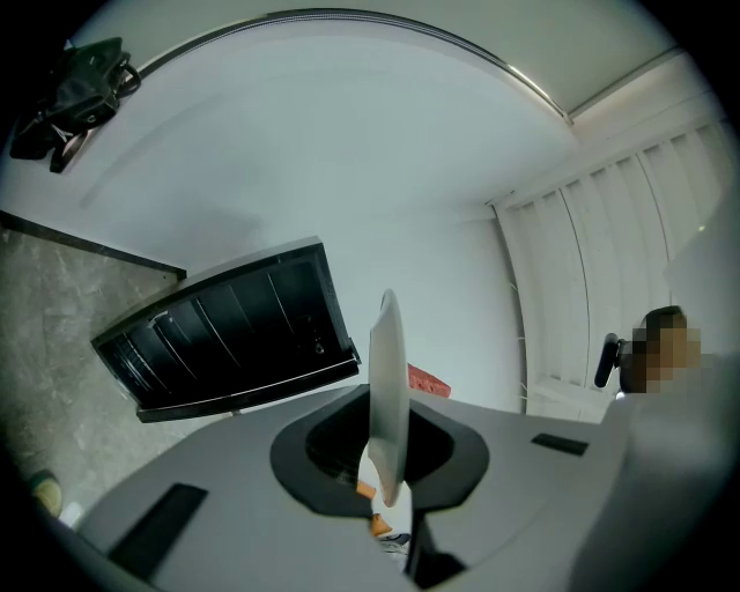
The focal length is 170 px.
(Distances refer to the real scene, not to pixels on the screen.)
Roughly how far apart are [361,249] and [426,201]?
22.92 inches

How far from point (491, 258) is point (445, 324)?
80.5 centimetres

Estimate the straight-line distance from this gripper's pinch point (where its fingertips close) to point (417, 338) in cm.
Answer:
121.9

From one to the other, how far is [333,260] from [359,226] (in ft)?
0.994

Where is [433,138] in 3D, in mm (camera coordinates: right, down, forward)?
(242, -642, 543)

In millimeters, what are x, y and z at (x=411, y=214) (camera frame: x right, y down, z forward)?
(288, -626, 1248)

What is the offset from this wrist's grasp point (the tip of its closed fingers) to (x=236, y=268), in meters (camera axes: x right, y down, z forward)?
(-0.332, -0.118, 0.239)

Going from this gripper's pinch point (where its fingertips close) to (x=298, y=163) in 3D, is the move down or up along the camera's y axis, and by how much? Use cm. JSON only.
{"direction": "up", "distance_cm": 53.9}

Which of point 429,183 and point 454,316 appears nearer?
point 429,183

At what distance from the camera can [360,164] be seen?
0.626 metres

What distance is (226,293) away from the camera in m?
0.546

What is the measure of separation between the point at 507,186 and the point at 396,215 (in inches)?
38.07

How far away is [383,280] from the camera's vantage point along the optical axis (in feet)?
3.951

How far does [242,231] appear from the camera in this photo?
0.780 metres

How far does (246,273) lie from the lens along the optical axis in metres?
0.356

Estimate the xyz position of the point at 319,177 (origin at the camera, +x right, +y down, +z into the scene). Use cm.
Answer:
(-22.5, -49.8, 63.1)

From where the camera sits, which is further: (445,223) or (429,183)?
(445,223)

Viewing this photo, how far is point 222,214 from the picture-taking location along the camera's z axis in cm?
58.8

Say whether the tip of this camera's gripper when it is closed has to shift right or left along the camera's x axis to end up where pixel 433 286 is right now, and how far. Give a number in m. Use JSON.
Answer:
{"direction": "right", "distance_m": 0.446}

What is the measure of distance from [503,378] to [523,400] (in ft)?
2.216

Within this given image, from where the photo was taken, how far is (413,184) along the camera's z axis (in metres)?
0.878

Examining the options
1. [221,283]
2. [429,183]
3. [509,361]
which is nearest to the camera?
[221,283]

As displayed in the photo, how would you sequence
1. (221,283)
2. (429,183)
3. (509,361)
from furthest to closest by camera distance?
(509,361)
(429,183)
(221,283)

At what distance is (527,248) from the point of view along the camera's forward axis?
1324 mm

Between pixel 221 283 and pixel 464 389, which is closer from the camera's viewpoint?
pixel 221 283

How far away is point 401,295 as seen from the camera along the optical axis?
4.044ft

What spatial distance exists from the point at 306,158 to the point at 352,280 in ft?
2.498
